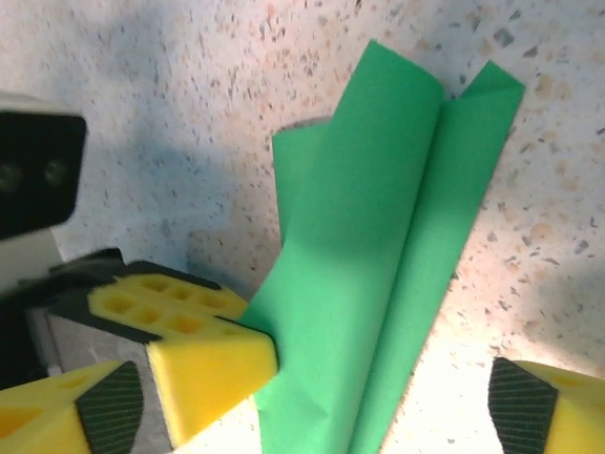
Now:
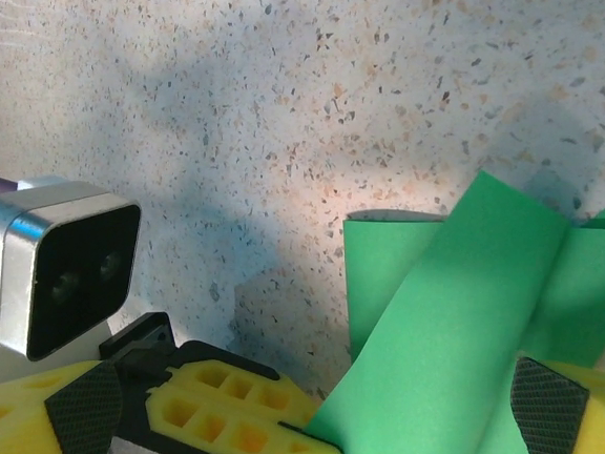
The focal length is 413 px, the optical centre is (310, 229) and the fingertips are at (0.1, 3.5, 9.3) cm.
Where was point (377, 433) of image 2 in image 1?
[301, 308]
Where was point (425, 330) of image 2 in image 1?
[335, 197]
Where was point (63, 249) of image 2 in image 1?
[6, 140]
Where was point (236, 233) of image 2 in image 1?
[185, 165]
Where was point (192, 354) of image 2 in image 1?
[138, 269]
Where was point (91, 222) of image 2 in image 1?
[33, 121]
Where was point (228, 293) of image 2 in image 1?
[178, 227]
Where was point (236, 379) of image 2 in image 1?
[178, 288]
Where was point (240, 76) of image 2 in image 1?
[186, 11]
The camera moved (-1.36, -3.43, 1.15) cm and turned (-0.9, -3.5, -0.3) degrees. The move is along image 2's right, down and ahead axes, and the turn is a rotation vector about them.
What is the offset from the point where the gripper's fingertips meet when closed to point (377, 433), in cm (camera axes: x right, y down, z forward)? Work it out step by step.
Match in image 1: (301, 308)
Lens distortion: small
Without the rotation = (301, 308) rotated by (0.9, 3.5, 0.3) degrees = (326, 301)
Shift in y = 301 − 433 = -132 px
Pixels from centre = 301 − 229 = 72 px
Depth = (focal length × move down − pixels from centre × move ahead) ÷ shift = (413 × (-3.43) − 72 × 1.15) ÷ (-132) = (-1416.59 − 82.8) ÷ (-132) = -1499.39 ÷ (-132) = 11.4 cm
Right of the camera = (x − centre x) × depth ÷ focal length = (377 − 310) × 11.4 ÷ 413 = 1.8 cm
Down from the camera = (y − centre y) × depth ÷ focal length = (433 − 229) × 11.4 ÷ 413 = 5.6 cm
From the fingertips = (right, down, depth) − fingertips = (1.8, 5.6, 11.4) − (0.1, 3.5, 9.3) = (1.7, 2.1, 2.1) cm
Is that point where the fingertips would close? no
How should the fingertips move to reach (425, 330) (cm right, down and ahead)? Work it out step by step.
Match in image 1: (335, 197)
Lens distortion: small
Without the rotation = (335, 197) rotated by (0.9, 3.5, 0.3) degrees = (361, 190)
Shift in y = 190 − 330 = -140 px
Pixels from centre = 190 − 229 = -39 px
Depth = (focal length × move down − pixels from centre × move ahead) ÷ shift = (413 × (-3.43) − (-39) × 1.15) ÷ (-140) = (-1416.59 − (-44.85)) ÷ (-140) = -1371.74 ÷ (-140) = 9.8 cm
Right of the camera = (x − centre x) × depth ÷ focal length = (425 − 310) × 9.8 ÷ 413 = 2.7 cm
Down from the camera = (y − centre y) × depth ÷ focal length = (330 − 229) × 9.8 ÷ 413 = 2.4 cm
From the fingertips = (right, down, depth) − fingertips = (2.7, 2.4, 9.8) − (0.1, 3.5, 9.3) = (2.6, -1.1, 0.5) cm
Is that point where the fingertips would close? maybe
